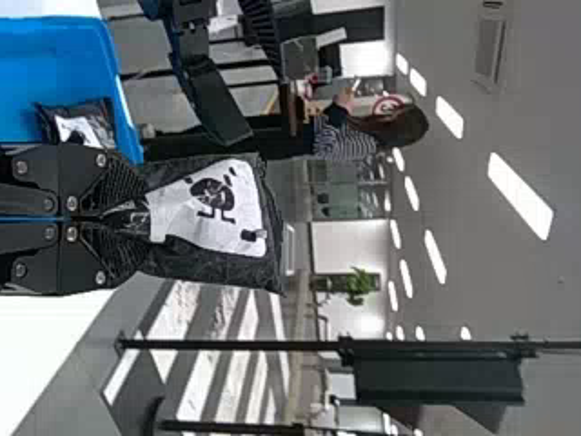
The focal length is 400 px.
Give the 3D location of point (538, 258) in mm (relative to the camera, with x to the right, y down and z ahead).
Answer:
(1967, 325, 3209)

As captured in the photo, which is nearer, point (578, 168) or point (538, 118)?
point (578, 168)

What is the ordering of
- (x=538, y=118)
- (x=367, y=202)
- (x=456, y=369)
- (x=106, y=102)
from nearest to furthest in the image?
(x=106, y=102) < (x=456, y=369) < (x=538, y=118) < (x=367, y=202)

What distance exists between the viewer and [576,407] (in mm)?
2798

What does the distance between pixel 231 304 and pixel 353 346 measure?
7.765ft

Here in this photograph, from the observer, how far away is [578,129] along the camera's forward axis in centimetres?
272.1

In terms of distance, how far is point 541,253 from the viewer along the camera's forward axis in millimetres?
3155

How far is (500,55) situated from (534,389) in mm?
2930

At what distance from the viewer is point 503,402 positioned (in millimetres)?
1715

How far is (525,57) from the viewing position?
3298 millimetres

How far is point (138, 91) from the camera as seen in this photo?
2493 millimetres

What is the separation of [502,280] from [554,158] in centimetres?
128.8

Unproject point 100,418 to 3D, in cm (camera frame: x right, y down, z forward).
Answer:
(-90.4, 95.6, 182.8)

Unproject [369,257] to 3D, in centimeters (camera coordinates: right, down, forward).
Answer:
(132.1, 65.8, 672.6)

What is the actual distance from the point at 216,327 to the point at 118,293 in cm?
160.6

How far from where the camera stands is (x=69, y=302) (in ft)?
1.812

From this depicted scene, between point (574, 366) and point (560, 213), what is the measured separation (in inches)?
42.00

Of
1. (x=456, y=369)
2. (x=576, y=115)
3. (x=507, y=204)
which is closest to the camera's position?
(x=456, y=369)

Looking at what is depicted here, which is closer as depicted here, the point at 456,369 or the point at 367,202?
the point at 456,369

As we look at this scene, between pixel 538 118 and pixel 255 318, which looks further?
pixel 255 318

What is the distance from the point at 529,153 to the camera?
10.785 ft

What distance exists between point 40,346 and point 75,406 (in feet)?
4.816

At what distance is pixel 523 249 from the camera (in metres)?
3.400
